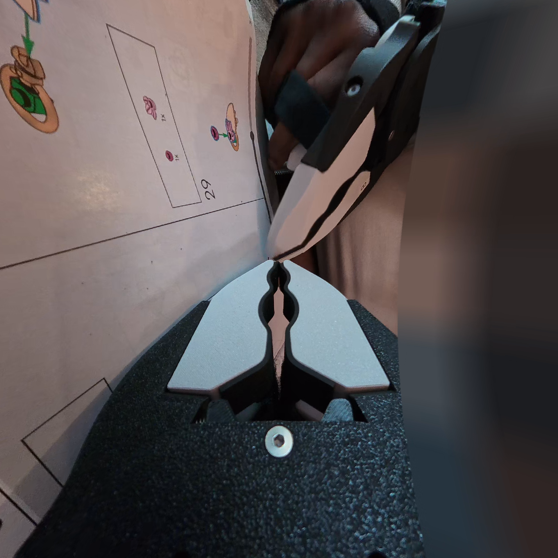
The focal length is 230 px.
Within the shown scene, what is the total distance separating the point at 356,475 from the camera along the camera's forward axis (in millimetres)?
45

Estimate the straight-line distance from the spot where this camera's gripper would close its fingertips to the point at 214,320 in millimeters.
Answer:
67

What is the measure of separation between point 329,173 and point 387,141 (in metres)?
0.05

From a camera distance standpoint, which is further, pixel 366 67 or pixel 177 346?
pixel 366 67

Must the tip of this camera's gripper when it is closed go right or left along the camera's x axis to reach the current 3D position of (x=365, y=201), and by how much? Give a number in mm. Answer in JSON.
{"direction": "right", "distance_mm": 87}

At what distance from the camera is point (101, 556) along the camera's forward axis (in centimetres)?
3.7

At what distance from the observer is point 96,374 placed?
0.214ft

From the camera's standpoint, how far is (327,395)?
0.217 feet

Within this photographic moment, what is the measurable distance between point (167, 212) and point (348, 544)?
0.10 m

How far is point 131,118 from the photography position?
7.8cm

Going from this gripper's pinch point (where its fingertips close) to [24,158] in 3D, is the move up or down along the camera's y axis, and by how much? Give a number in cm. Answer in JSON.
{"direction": "up", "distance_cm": 1.9}

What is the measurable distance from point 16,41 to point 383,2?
0.16 m

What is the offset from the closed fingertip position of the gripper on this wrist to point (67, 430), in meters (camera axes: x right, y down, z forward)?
(-0.053, 0.047, -0.085)

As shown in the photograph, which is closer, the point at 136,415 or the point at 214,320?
the point at 136,415

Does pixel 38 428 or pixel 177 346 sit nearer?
pixel 38 428

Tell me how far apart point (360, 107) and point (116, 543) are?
0.15 meters

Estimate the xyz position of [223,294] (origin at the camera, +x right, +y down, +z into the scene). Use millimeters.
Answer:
(-23, 7, 99)

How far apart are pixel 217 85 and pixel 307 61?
0.05 m

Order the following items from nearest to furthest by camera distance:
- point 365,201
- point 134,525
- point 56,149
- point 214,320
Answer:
point 134,525, point 56,149, point 214,320, point 365,201

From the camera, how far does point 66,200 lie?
0.200 feet

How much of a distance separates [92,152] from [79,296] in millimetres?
41

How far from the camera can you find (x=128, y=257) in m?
0.07

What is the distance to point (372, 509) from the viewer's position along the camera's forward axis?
0.04 metres

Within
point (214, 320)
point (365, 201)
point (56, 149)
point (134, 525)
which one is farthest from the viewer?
point (365, 201)

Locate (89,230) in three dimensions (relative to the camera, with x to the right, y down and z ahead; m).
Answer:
(-0.053, -0.014, 0.065)

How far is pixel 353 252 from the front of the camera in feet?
0.82

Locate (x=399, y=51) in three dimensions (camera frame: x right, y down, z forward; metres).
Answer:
(0.052, -0.098, 0.101)
